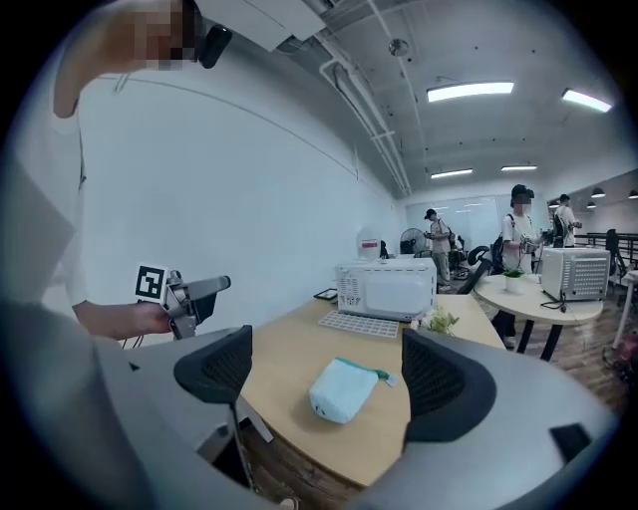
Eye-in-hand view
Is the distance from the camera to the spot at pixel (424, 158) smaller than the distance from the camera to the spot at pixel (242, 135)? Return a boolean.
false
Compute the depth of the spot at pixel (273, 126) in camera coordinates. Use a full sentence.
The camera sees the spot at pixel (273, 126) at a depth of 94.0 centimeters.
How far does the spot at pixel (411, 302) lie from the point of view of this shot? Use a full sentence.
The spot at pixel (411, 302) sits 53.6 centimeters from the camera.
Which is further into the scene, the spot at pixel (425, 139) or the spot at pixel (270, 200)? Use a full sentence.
Between the spot at pixel (425, 139) and the spot at pixel (270, 200), the greater distance from the camera belongs to the spot at pixel (425, 139).
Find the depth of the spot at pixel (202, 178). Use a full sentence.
Measured from the camera, the spot at pixel (202, 178) is 59.9 centimeters away.
